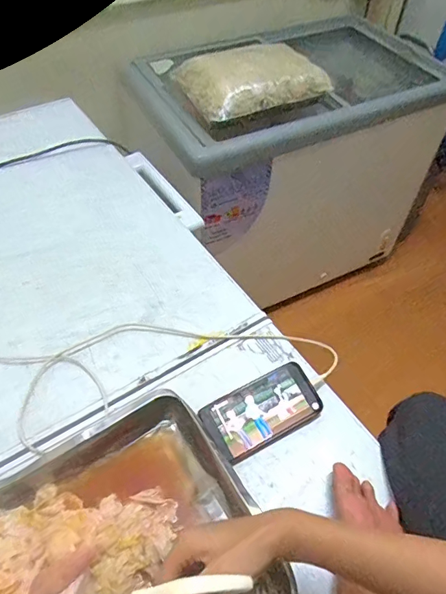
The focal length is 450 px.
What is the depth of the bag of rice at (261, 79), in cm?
118.8
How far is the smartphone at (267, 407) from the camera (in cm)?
61.1
